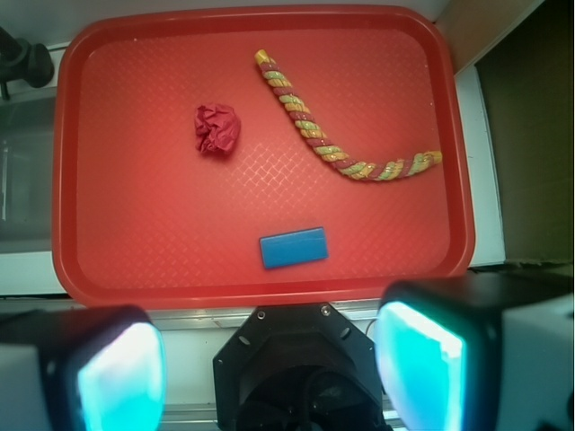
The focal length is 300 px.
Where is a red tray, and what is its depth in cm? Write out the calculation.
Location: (145, 270)
Edge pixels: (54, 168), (463, 144)
Size in the image = sqrt((463 - 54)^2 + (168 - 144)^2) = 410 px
Actual size: about 40.7 cm
Depth = focal length * actual size / size in the image = 300 * 40.7 / 410 = 29.8 cm
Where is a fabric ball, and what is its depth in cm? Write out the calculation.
Location: (217, 128)
Edge pixels: (195, 130), (240, 130)
Size in the image = 240 - 195 = 45 px
Actual size: about 4.0 cm
Depth = focal length * actual size / size in the image = 300 * 4.0 / 45 = 26.7 cm
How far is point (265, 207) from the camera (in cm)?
29.0
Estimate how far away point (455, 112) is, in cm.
28.9
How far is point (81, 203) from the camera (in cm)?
28.8
